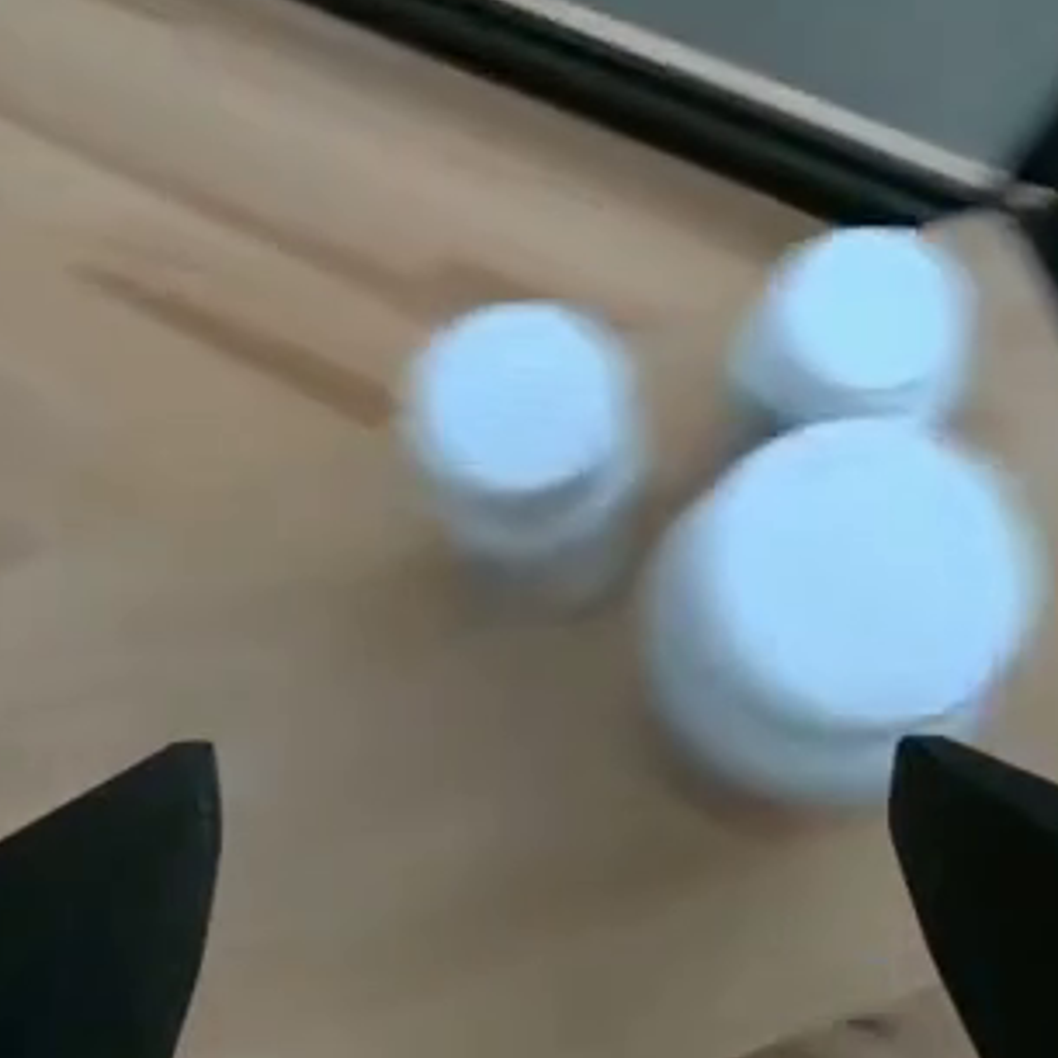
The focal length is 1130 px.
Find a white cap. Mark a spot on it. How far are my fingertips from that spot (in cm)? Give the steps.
Where the fingertips would meet: pixel (575, 779), depth ≈ 10.9 cm
White cap: pixel (518, 417), depth ≈ 22.7 cm
Ahead = object depth - fingertip depth = 22.7 - 10.9 = 11.8 cm
Right of the fingertips ≈ 0.0 cm
Down from the fingertips ≈ -5.3 cm
Straight-line distance = sqrt(ahead^2 + right^2 + down^2) = sqrt(11.8^2 + 0.0^2 + (-5.3)^2) = 12.9 cm
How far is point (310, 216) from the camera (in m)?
0.411
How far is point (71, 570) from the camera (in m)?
0.333
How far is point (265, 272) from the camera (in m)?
0.407
